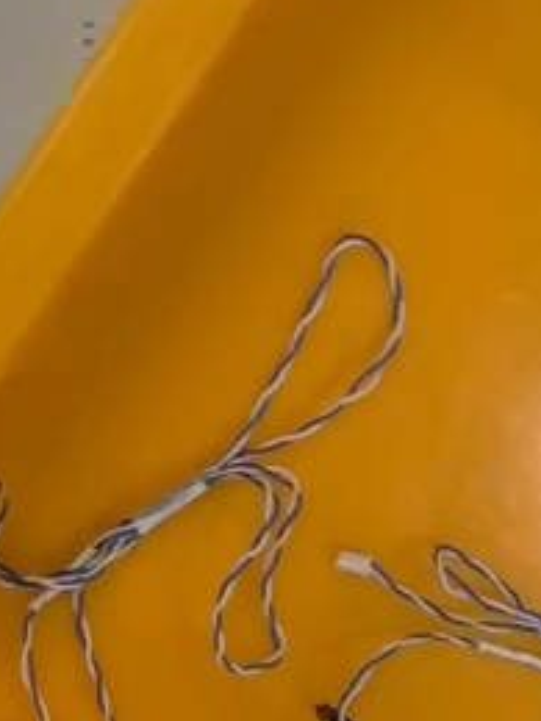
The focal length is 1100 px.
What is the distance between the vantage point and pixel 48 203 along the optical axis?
19.2cm

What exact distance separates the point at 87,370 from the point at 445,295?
86 millimetres

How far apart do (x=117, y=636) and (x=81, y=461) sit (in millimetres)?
46

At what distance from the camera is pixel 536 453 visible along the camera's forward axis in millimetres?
283

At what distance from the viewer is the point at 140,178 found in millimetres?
198

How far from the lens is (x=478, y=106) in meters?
0.270

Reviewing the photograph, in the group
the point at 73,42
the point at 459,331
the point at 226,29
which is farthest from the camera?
the point at 459,331

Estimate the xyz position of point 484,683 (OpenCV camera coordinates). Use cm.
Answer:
(5.6, 8.4, 28.8)

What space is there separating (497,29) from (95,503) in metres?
0.140

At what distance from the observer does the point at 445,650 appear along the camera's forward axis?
285mm

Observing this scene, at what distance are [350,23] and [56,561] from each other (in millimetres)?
140

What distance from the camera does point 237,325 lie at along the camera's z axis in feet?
0.869

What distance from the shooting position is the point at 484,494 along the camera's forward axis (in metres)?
0.282

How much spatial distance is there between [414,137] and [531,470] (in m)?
0.085

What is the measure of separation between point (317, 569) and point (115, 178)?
0.403 ft

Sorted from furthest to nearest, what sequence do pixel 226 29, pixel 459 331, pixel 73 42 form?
pixel 459 331 > pixel 73 42 > pixel 226 29

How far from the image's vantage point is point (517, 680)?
290mm

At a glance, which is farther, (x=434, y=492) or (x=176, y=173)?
(x=434, y=492)

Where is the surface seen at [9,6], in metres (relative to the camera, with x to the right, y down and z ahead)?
(-0.058, -0.077, 0.250)

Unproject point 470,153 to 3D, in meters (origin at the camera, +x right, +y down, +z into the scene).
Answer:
(0.044, -0.046, 0.271)

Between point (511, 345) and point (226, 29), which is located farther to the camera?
point (511, 345)

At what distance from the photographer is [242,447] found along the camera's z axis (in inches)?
10.51

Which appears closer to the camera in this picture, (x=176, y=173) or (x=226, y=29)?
(x=226, y=29)
